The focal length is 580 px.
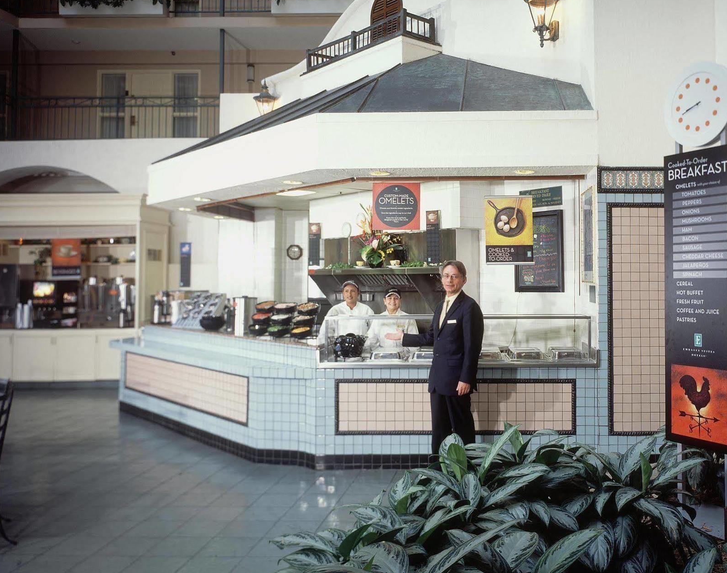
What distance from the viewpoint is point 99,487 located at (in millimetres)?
5206

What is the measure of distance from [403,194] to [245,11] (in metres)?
6.63

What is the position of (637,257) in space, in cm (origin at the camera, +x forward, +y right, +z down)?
(514, 247, -27)

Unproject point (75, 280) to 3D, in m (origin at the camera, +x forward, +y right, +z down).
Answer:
(10.56, -5.16, -0.11)

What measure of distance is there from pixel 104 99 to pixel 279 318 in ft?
24.9

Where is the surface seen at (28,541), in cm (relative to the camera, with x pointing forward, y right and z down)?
(410, -229, 174)

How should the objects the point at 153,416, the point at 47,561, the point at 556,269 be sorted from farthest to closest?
the point at 153,416, the point at 556,269, the point at 47,561

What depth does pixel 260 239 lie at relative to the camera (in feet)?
33.5

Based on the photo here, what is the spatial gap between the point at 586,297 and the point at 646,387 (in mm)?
1044

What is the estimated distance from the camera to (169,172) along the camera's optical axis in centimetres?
765

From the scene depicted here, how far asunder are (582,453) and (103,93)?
39.8ft

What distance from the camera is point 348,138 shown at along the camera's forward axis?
17.9 ft

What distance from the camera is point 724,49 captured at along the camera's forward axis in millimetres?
4777

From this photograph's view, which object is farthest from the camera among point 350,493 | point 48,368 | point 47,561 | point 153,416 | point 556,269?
point 48,368

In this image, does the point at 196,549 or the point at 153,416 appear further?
the point at 153,416

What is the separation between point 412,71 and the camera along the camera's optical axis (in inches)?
247

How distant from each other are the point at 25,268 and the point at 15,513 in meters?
7.19

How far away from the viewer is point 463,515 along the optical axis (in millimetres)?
2157

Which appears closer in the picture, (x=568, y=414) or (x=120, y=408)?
(x=568, y=414)

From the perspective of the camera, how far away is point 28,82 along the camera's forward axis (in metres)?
11.8

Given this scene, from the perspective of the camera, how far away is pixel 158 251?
10.9m

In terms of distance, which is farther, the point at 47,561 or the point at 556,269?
the point at 556,269

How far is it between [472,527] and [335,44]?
7075 millimetres
